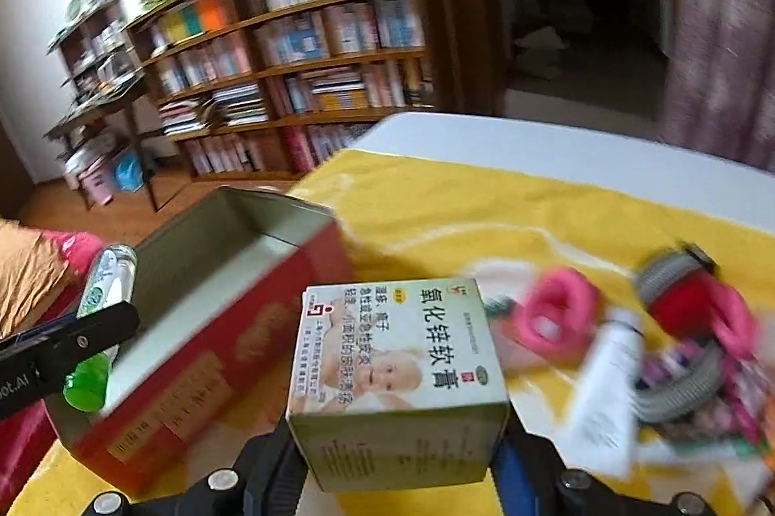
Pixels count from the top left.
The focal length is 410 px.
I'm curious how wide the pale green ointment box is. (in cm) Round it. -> 5 cm.
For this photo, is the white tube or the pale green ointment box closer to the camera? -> The pale green ointment box.
